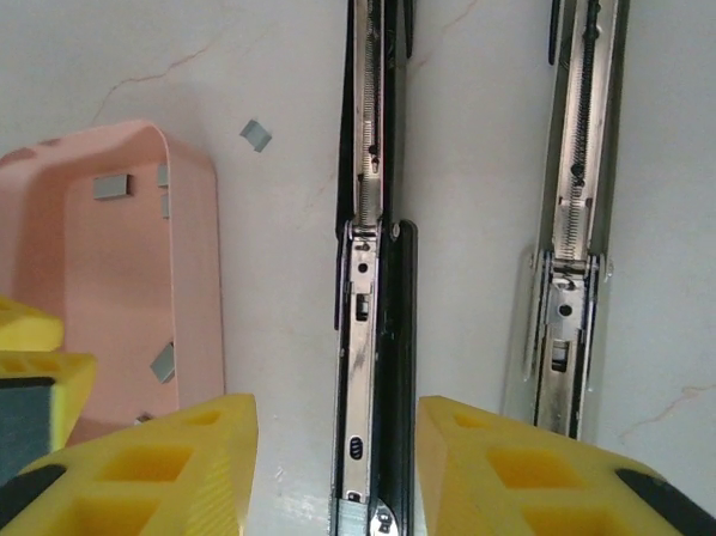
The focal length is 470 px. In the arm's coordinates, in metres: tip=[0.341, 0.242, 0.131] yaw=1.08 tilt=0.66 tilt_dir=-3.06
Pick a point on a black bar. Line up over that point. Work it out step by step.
Black bar: at (398, 345)
Going straight down, the gripper lands at: (441, 345)
Gap right in the picture: about -0.017 m
Gap up in the picture: about 0.000 m
Picture right, in the arm's axes = (cos(yaw), sin(yaw)) = (cos(1.08), sin(1.08)) = (0.471, 0.882)
Picture up, in the arm's axes = (-sin(yaw), cos(yaw)) = (-0.882, 0.471)
Move = gap right * picture right + gap up * picture up = -0.017 * (0.471, 0.882) + 0.000 * (-0.882, 0.471) = (-0.008, -0.015) m
New position = tip + move = (0.341, 0.242) + (-0.008, -0.015) = (0.333, 0.227) m
Length of the move = sqrt((-0.008)^2 + (-0.015)^2) = 0.017 m
Lined up to begin with (within 0.02 m)? 0.017 < 0.02, so yes
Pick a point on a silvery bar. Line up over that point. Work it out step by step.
Silvery bar: at (565, 261)
Going straight down, the gripper lands at: (441, 345)
Gap right in the picture: about 0.047 m
Gap up in the picture: about 0.034 m
Picture right, in the arm's axes = (cos(yaw), sin(yaw)) = (cos(1.08), sin(1.08)) = (0.471, 0.882)
Picture up, in the arm's axes = (-sin(yaw), cos(yaw)) = (-0.882, 0.471)
Move = gap right * picture right + gap up * picture up = 0.047 * (0.471, 0.882) + 0.034 * (-0.882, 0.471) = (-0.008, 0.057) m
New position = tip + move = (0.341, 0.242) + (-0.008, 0.057) = (0.333, 0.299) m
Length of the move = sqrt((-0.008)^2 + 0.057^2) = 0.058 m
Lined up to begin with (within 0.02 m)? 0.058 >= 0.02, so no
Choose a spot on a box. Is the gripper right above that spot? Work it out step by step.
Box: at (195, 261)
Going straight down, the gripper lands at: (441, 345)
Gap right in the picture: about -0.109 m
Gap up in the picture: about 0.036 m
Picture right, in the arm's axes = (cos(yaw), sin(yaw)) = (cos(1.08), sin(1.08)) = (0.471, 0.882)
Picture up, in the arm's axes = (-sin(yaw), cos(yaw)) = (-0.882, 0.471)
Move = gap right * picture right + gap up * picture up = -0.109 * (0.471, 0.882) + 0.036 * (-0.882, 0.471) = (-0.083, -0.079) m
New position = tip + move = (0.341, 0.242) + (-0.083, -0.079) = (0.258, 0.163) m
Length of the move = sqrt((-0.083)^2 + (-0.079)^2) = 0.115 m
Lined up (within 0.02 m)? 0.115 >= 0.02, so no
